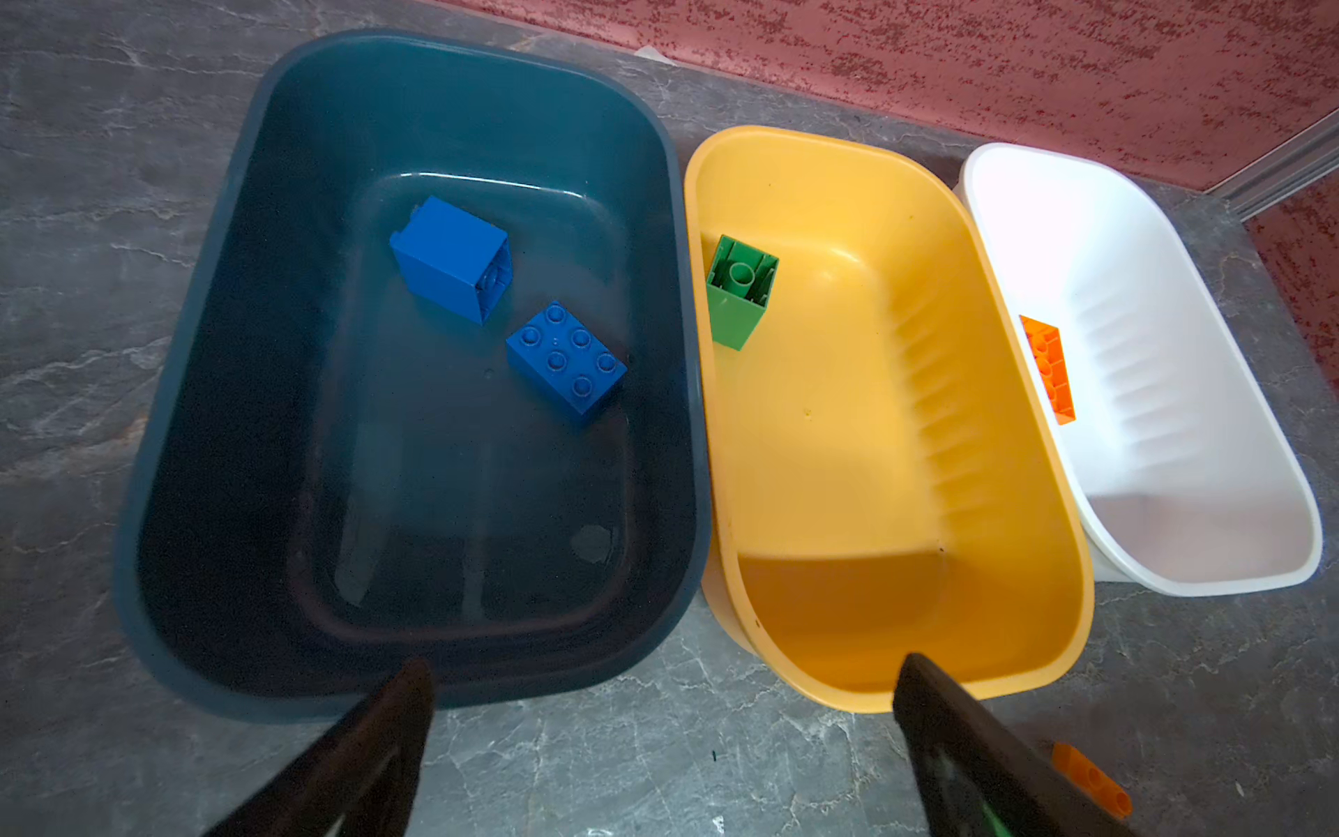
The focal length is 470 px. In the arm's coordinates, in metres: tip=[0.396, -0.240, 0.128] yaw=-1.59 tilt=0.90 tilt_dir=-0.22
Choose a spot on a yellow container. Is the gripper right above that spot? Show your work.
Yellow container: pixel (906, 579)
Spot straight below the gripper: (619, 670)
Gap right in the picture ~ 0.157 m
Gap up in the picture ~ 0.032 m
Picture right, in the arm's axes = (cos(yaw), sin(yaw)) = (cos(-1.59), sin(-1.59)) = (-0.019, -1.000)
Picture up, in the arm's axes = (-sin(yaw), cos(yaw)) = (1.000, -0.019)
Move = gap right * picture right + gap up * picture up = 0.157 * (-0.019, -1.000) + 0.032 * (1.000, -0.019) = (0.029, -0.158) m
New position = tip + move = (0.396, -0.240) + (0.029, -0.158) = (0.425, -0.398) m
Length of the move = sqrt(0.029**2 + (-0.158)**2) = 0.161 m
Lined up (within 0.02 m)? 0.161 >= 0.02, so no
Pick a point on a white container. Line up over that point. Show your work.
White container: pixel (1197, 506)
Spot straight below the gripper: (619, 670)
Gap right in the picture ~ 0.352 m
Gap up in the picture ~ 0.070 m
Picture right, in the arm's axes = (cos(yaw), sin(yaw)) = (cos(-1.59), sin(-1.59)) = (-0.019, -1.000)
Picture up, in the arm's axes = (-sin(yaw), cos(yaw)) = (1.000, -0.019)
Move = gap right * picture right + gap up * picture up = 0.352 * (-0.019, -1.000) + 0.070 * (1.000, -0.019) = (0.063, -0.353) m
New position = tip + move = (0.396, -0.240) + (0.063, -0.353) = (0.459, -0.593) m
Length of the move = sqrt(0.063**2 + (-0.353)**2) = 0.359 m
Lined up before moving (within 0.02 m)? 0.359 >= 0.02, so no
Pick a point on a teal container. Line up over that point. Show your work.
Teal container: pixel (218, 291)
Spot straight below the gripper: (619, 670)
Gap right in the picture ~ -0.132 m
Gap up in the picture ~ 0.105 m
Picture right, in the arm's axes = (cos(yaw), sin(yaw)) = (cos(-1.59), sin(-1.59)) = (-0.019, -1.000)
Picture up, in the arm's axes = (-sin(yaw), cos(yaw)) = (1.000, -0.019)
Move = gap right * picture right + gap up * picture up = -0.132 * (-0.019, -1.000) + 0.105 * (1.000, -0.019) = (0.108, 0.130) m
New position = tip + move = (0.396, -0.240) + (0.108, 0.130) = (0.504, -0.110) m
Length of the move = sqrt(0.108**2 + 0.130**2) = 0.169 m
Lined up before moving (within 0.02 m)? 0.169 >= 0.02, so no
